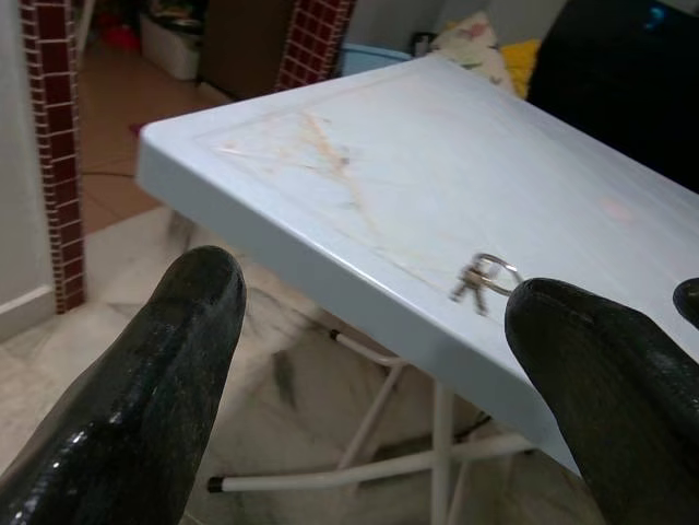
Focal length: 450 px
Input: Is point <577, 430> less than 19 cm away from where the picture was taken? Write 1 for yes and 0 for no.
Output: 1
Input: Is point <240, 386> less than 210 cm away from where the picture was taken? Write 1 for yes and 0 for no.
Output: 1
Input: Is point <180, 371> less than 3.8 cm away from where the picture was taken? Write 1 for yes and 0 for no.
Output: 0
